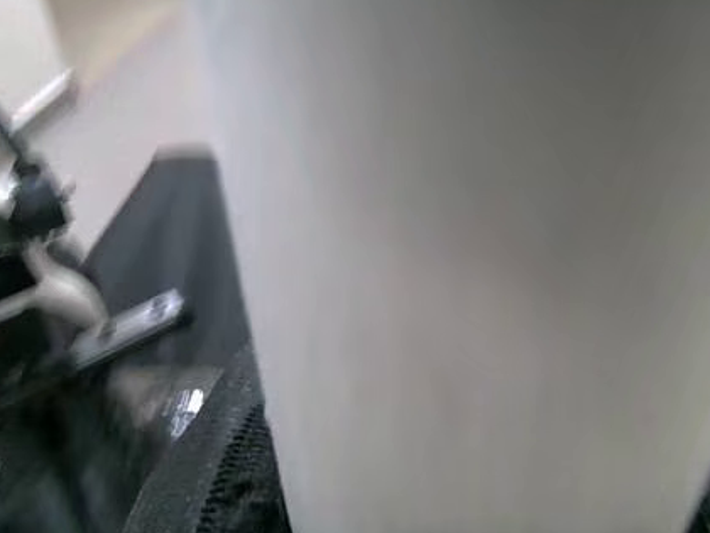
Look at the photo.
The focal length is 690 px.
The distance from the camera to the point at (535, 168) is 43 millimetres.
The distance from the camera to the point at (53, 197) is 227 millimetres.
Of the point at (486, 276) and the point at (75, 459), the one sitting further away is the point at (75, 459).
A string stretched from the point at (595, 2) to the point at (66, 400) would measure 229 millimetres.
